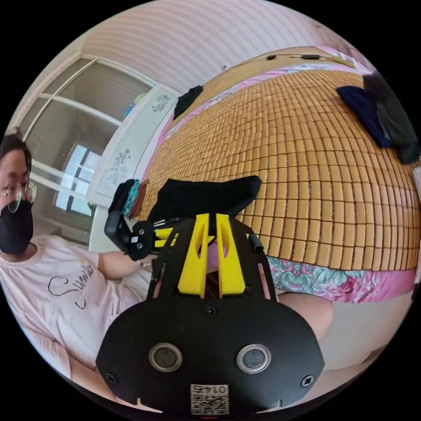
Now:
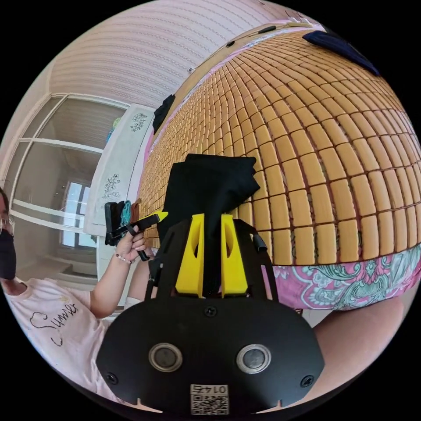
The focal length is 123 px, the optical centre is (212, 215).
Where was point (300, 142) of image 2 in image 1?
[281, 191]
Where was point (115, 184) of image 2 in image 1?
[125, 159]
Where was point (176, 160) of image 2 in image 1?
[194, 161]
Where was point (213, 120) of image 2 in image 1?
[234, 143]
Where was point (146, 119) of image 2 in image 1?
[169, 102]
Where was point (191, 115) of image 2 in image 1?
[217, 125]
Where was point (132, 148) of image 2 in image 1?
[149, 128]
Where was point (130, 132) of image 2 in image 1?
[150, 112]
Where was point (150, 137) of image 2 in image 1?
[169, 121]
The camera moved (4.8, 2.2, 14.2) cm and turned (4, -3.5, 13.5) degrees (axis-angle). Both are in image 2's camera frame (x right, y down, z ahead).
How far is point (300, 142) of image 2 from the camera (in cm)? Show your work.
Match in image 1: (281, 191)
Lens distortion: too large to triangulate
Depth by eye ~ 13.3 cm
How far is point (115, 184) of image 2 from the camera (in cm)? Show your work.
Match in image 1: (125, 159)
Lens distortion: too large to triangulate
Depth by eye ~ 121.0 cm
